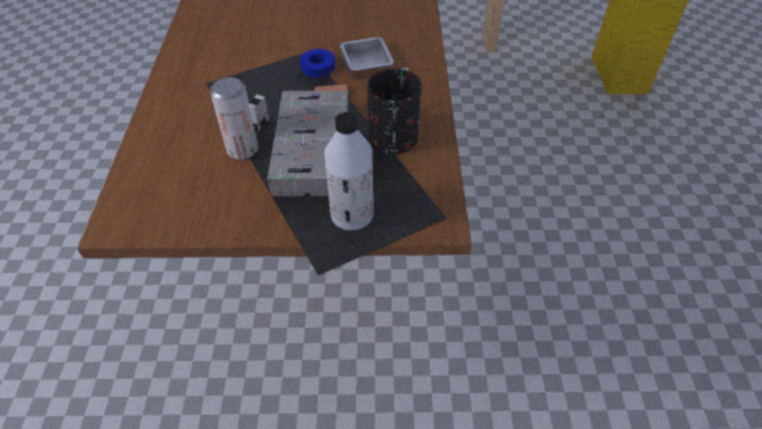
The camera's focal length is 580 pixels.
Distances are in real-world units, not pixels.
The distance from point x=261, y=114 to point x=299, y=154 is 0.143 metres.
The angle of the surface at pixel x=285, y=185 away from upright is 1 degree.
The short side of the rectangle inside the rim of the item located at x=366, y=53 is 0.076 metres.
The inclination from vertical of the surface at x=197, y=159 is 90 degrees.
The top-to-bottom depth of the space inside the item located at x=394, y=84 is 0.105 metres.
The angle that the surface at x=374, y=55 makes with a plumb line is 90 degrees.
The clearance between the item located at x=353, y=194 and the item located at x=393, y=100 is 0.110 metres.
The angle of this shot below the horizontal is 49 degrees.
